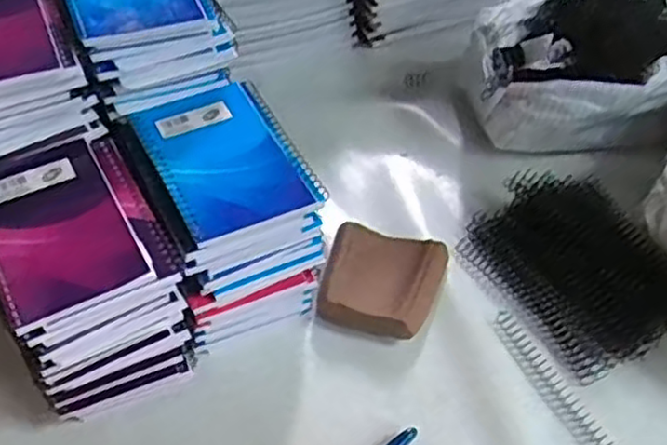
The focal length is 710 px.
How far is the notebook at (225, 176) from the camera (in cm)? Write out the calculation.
Edges: (175, 229), (315, 178)
Actual size ~ 9.8 cm
Size in the image = sqrt((315 - 175)**2 + (229 - 178)**2) = 149 px
Depth = focal length * actual size / size in the image = 710 * 9.8 / 149 = 46.7 cm
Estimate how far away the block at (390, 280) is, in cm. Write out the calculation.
Edges: (321, 271), (437, 298)
Actual size ~ 9.1 cm
Size in the image = sqrt((437 - 321)**2 + (298 - 271)**2) = 119 px
Depth = focal length * actual size / size in the image = 710 * 9.1 / 119 = 54.3 cm
